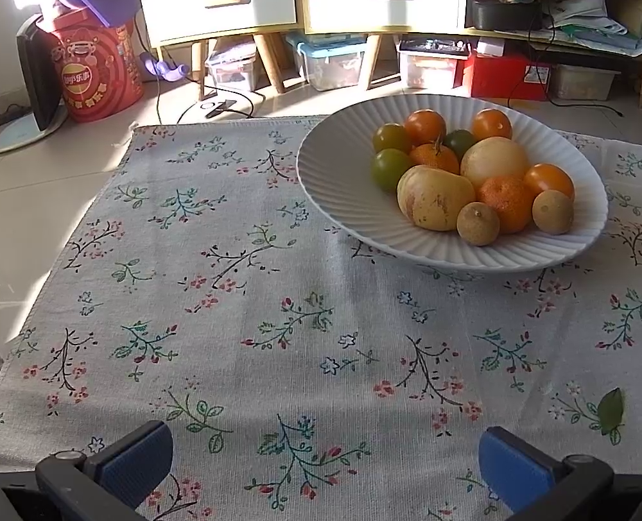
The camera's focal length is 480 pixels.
<question>Need depth of the surface at 239,278 from the camera. (in meters) Reply in plain English.</question>
<answer>That's 0.282 meters.</answer>
<question>Do you have the cloth in sight? True or false?</question>
<answer>True.</answer>
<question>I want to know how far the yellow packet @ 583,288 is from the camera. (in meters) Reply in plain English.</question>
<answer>I can't tell, because I don't see any yellow packet.</answer>
